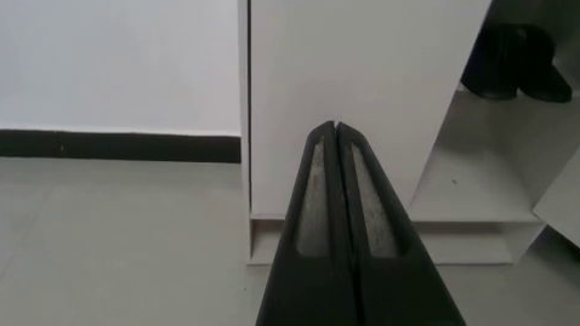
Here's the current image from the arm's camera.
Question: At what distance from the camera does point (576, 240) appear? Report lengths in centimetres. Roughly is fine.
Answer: 53 cm.

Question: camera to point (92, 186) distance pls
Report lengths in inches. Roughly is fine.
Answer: Maybe 28 in.

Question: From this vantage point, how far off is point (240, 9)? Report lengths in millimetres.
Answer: 330 mm, roughly.

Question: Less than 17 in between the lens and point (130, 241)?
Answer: No.

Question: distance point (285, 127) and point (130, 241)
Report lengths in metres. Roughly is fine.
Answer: About 0.37 m.

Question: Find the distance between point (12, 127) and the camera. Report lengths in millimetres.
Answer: Point (12, 127) sits about 713 mm away.

